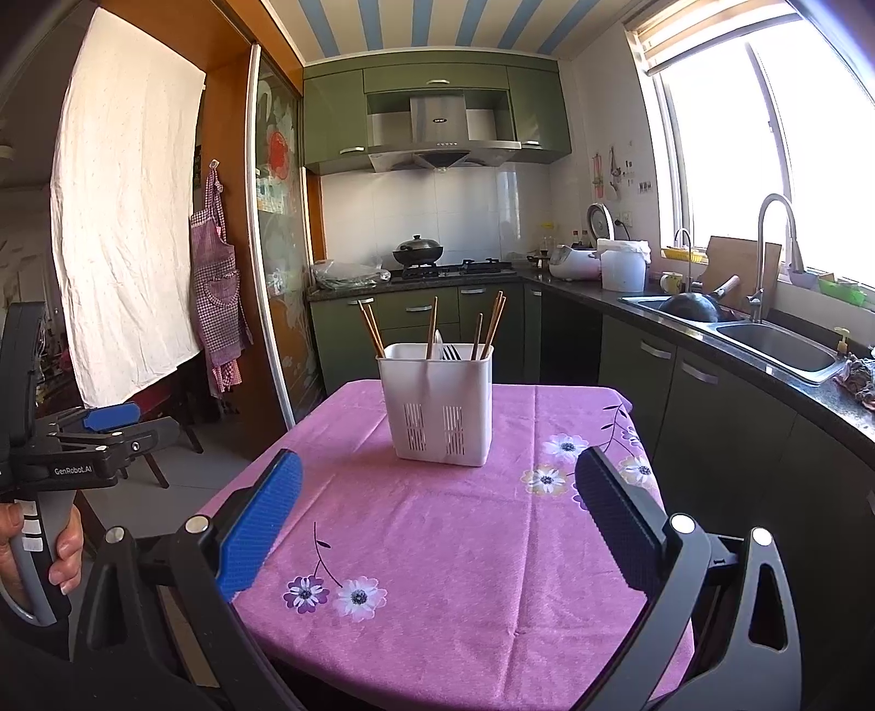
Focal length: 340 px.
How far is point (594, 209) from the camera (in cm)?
151.4
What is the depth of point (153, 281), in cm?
89.2
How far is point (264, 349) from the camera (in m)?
1.36
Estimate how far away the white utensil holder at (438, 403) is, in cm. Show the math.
Physical size ≈ 13.9 cm
Edge pixels: (386, 404), (491, 405)
Size in pixels = sqrt((491 - 386)^2 + (405 - 404)^2) = 105 px
Distance = focal length * physical size / size in pixels = 340 * 13.9 / 105 = 45.0 cm
